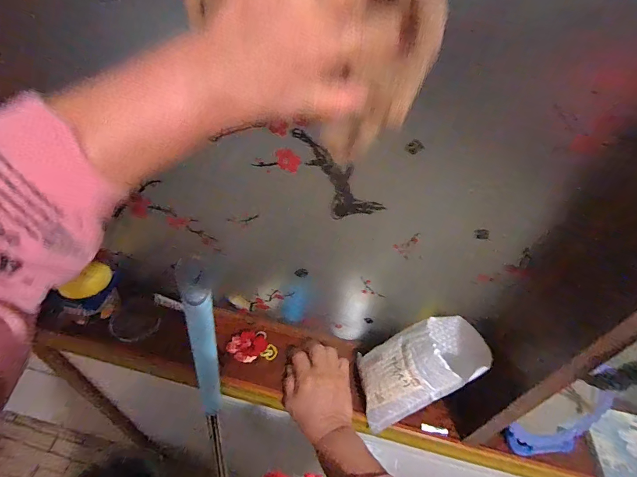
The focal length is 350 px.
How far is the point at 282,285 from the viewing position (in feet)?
2.060

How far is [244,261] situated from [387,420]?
1.148 feet

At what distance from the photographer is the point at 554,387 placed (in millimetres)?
371

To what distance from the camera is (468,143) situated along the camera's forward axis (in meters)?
0.464

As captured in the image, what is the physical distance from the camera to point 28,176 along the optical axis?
0.223 meters

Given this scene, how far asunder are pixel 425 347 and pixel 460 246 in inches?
6.08

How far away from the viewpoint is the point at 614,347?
1.013ft

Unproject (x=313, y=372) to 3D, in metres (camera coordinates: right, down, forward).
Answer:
(-0.008, 0.207, 0.541)

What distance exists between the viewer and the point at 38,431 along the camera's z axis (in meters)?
1.294

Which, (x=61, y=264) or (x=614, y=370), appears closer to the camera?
(x=61, y=264)

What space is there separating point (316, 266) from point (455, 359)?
0.865 feet

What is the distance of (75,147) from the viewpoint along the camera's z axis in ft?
0.753

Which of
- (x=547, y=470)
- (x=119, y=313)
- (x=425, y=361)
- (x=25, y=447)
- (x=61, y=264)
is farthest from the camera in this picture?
(x=25, y=447)

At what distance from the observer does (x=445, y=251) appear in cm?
52.9

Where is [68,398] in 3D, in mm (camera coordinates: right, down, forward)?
(-1007, 646, 1412)

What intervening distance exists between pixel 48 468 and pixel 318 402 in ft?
4.556

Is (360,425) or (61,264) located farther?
(360,425)

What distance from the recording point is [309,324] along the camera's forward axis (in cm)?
62.5

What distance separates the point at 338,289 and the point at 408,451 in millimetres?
1044

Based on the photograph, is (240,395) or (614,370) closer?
(614,370)

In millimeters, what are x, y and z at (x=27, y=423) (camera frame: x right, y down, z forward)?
(-1068, 681, 1287)

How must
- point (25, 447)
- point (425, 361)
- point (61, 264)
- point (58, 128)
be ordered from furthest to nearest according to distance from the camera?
point (25, 447)
point (425, 361)
point (61, 264)
point (58, 128)

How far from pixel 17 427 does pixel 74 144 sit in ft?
5.082
